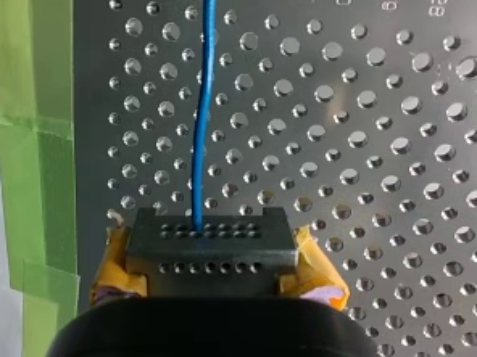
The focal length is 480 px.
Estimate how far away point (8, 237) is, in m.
0.322
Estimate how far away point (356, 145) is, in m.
0.243
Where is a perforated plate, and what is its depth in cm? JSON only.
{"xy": [376, 114], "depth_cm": 23.4}
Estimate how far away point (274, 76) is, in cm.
24.0
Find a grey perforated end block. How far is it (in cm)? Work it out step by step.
Location: (224, 261)
Edge pixels: (128, 251), (295, 251)
Apparent span = 295 − 128 = 167 px
True span ≈ 3.9 cm
Depth = focal length × true span / apparent span = 480 × 3.9 / 167 = 11.2 cm
